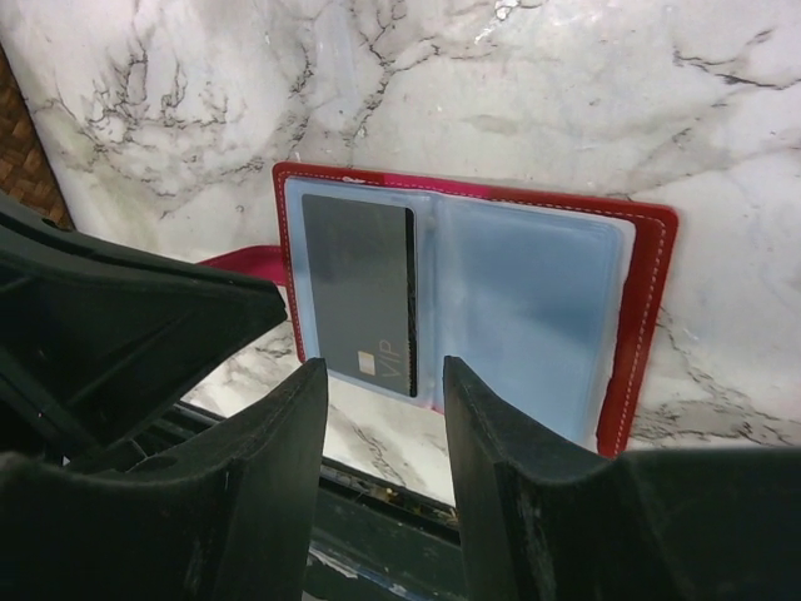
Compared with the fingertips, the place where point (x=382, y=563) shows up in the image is lower.
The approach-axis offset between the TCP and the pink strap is 8.7 cm.
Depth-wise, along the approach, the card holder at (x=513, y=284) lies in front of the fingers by 3.1 cm.
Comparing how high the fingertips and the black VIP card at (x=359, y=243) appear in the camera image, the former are lower.
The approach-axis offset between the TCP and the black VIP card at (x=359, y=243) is 6.5 cm.
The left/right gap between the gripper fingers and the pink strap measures 6.3 cm left.
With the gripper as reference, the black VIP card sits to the left.
